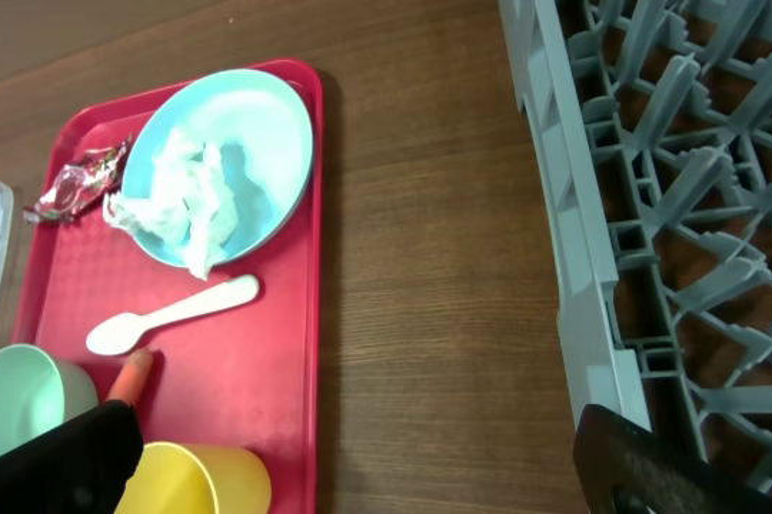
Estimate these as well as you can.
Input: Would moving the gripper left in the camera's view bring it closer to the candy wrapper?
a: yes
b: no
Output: a
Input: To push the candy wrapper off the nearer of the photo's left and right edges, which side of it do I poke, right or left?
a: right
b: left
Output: a
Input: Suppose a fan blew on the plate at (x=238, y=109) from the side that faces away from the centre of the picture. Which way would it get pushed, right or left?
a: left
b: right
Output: b
